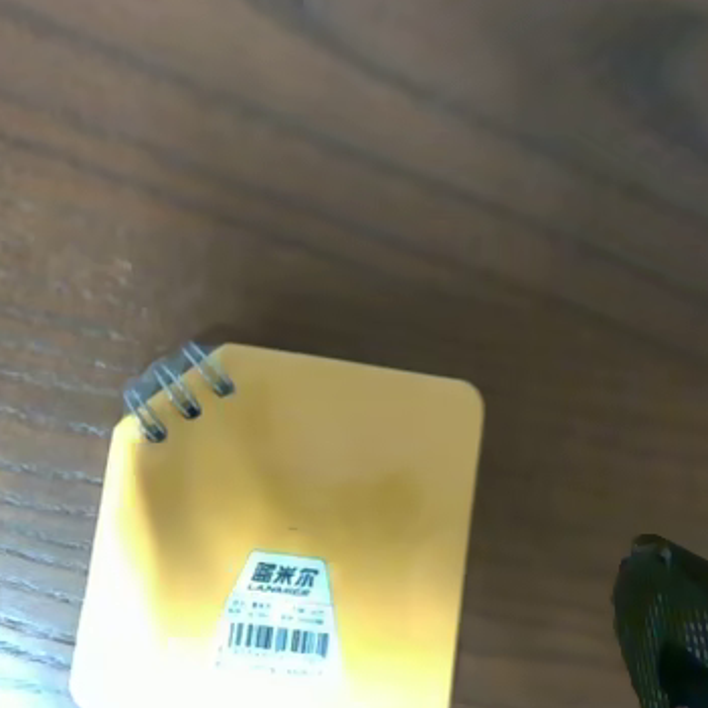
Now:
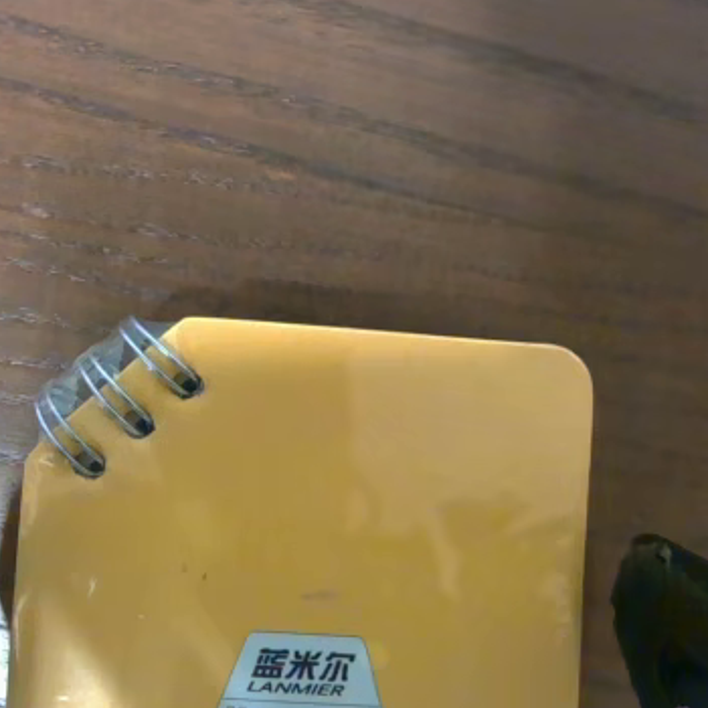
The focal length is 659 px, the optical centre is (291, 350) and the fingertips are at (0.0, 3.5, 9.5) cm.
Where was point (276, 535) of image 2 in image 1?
[274, 488]
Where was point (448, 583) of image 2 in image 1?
[382, 528]
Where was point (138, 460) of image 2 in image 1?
[188, 433]
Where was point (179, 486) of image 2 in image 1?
[213, 452]
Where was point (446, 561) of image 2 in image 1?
[382, 514]
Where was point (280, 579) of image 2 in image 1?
[274, 517]
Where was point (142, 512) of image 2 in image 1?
[189, 468]
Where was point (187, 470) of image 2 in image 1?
[220, 442]
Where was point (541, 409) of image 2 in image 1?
[448, 423]
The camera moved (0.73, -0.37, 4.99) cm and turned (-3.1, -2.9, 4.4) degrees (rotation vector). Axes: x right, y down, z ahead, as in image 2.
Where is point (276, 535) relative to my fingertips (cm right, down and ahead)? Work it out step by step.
Same point in image 1: (274, 488)
Lens distortion: small
Without the rotation = (274, 488) rotated by (3.1, 2.9, -4.4) degrees = (317, 451)
Disparity in y = 451 − 535 = -84 px
Pixels from centre = 451 − 350 = 101 px
Depth = (focal length × move down − pixels from centre × move ahead) ÷ disparity = (659 × (-0.37) − 101 × 4.99) ÷ (-84) = (-243.83 − 503.99) ÷ (-84) = -747.82 ÷ (-84) = 8.9 cm
Right of the camera = (x − centre x) × depth ÷ focal length = (276 − 291) × 8.9 ÷ 659 = -0.2 cm
Down from the camera = (y − centre y) × depth ÷ focal length = (535 − 350) × 8.9 ÷ 659 = 2.5 cm
Offset = (right, down, depth) − fingertips = (-0.2, 2.5, 8.9) − (0.0, 3.5, 9.5) = (-0.2, -1.0, -0.6) cm
Between the fingers? maybe
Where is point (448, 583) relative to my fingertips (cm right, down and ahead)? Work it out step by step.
Same point in image 1: (382, 528)
Lens distortion: small
Without the rotation = (382, 528) rotated by (3.1, 2.9, -4.4) degrees = (427, 483)
Disparity in y = 483 − 583 = -100 px
Pixels from centre = 483 − 350 = 133 px
Depth = (focal length × move down − pixels from centre × move ahead) ÷ disparity = (659 × (-0.37) − 133 × 4.99) ÷ (-100) = (-243.83 − 663.67) ÷ (-100) = -907.5 ÷ (-100) = 9.1 cm
Right of the camera = (x − centre x) × depth ÷ focal length = (448 − 291) × 9.1 ÷ 659 = 2.2 cm
Down from the camera = (y − centre y) × depth ÷ focal length = (583 − 350) × 9.1 ÷ 659 = 3.2 cm
Offset = (right, down, depth) − fingertips = (2.2, 3.2, 9.1) − (0.0, 3.5, 9.5) = (2.2, -0.3, -0.4) cm
Between the fingers? maybe
